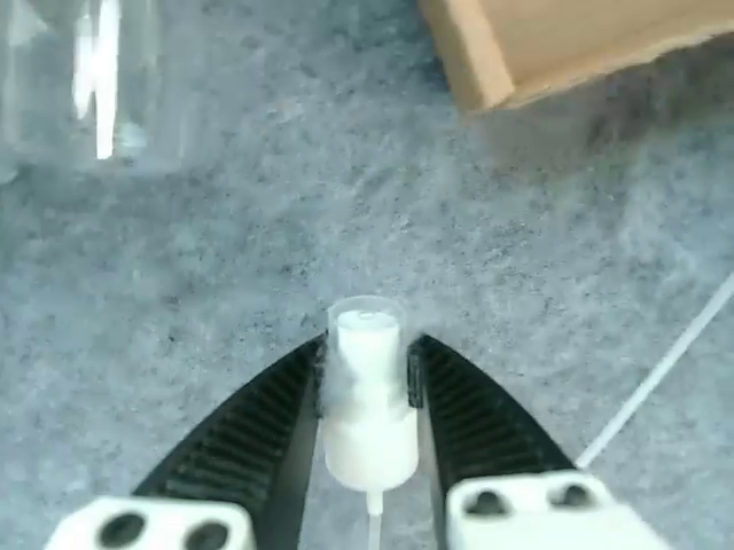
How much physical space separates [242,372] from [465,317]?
0.232ft

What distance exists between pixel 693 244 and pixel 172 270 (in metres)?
0.147

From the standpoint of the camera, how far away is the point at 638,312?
151mm

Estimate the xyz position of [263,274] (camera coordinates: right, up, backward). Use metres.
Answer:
(-0.030, 0.000, -0.151)

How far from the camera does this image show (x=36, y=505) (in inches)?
7.15

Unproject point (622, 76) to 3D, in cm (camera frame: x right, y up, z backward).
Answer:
(6.4, 5.0, -13.1)

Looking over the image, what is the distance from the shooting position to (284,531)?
0.298 ft

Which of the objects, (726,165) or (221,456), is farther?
(726,165)

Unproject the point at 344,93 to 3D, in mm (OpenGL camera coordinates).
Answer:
(-6, 47, -134)

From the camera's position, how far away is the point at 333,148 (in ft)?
0.456

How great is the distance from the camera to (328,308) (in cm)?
15.3

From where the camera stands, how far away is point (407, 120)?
0.445 feet

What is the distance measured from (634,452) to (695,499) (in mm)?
30

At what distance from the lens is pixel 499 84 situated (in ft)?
0.303

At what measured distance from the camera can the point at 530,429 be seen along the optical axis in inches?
3.70

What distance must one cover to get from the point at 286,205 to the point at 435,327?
5.6cm

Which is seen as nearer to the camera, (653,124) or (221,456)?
(221,456)

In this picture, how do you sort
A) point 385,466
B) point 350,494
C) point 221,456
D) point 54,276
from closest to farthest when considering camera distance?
point 221,456 → point 385,466 → point 54,276 → point 350,494

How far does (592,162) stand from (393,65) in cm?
5.8

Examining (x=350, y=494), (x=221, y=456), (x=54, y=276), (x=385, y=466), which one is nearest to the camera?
(x=221, y=456)

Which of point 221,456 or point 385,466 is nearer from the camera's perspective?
point 221,456

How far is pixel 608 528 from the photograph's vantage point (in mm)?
70

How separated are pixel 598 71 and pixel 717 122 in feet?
0.210
